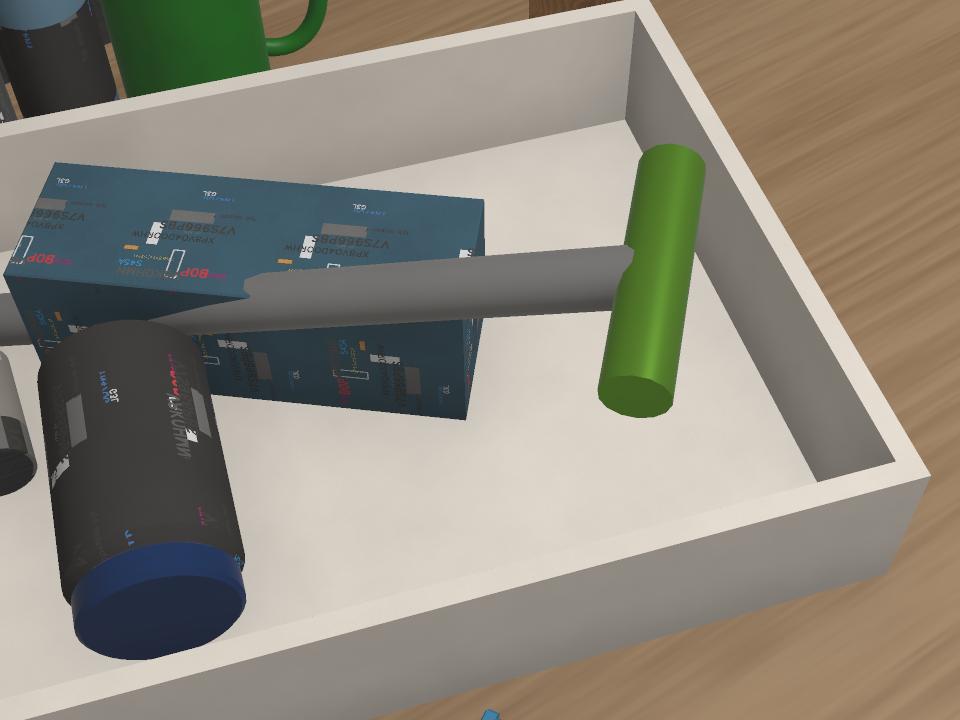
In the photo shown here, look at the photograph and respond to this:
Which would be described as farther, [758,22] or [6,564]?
[758,22]

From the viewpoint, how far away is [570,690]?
1.766 ft

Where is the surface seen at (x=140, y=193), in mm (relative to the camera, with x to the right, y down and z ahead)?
(-150, -74, 603)

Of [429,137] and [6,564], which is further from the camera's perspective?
[429,137]

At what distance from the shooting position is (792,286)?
569 millimetres

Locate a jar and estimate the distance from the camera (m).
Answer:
(139, 491), 0.512 m

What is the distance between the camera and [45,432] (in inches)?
21.81

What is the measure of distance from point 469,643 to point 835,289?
0.28 meters

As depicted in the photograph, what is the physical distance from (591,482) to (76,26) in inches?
13.54

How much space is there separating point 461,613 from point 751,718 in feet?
0.43

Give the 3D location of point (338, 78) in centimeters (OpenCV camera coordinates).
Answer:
(-6.8, -13.6, 65.9)

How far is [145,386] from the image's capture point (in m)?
0.54

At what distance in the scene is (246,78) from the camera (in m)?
0.65

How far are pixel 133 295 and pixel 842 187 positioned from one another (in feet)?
1.20

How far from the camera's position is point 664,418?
2.017 feet

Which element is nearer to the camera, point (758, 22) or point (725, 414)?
point (725, 414)

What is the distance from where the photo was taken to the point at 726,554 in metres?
0.51

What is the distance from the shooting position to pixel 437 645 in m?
0.50

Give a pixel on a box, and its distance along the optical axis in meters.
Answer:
(229, 239), 0.585 meters
